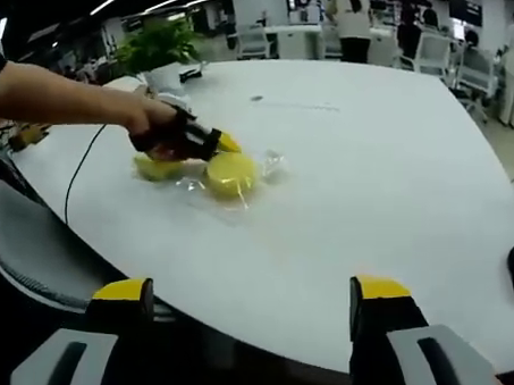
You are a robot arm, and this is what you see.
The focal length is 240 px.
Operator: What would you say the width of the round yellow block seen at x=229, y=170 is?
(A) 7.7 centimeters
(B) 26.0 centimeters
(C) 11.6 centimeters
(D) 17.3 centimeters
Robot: (A)
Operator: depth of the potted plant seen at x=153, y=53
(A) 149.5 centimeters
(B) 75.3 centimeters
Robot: (B)
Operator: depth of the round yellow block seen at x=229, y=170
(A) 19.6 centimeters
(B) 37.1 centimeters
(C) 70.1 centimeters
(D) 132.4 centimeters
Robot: (B)
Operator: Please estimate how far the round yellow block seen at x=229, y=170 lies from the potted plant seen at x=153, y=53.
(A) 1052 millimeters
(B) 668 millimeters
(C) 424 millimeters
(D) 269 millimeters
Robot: (B)
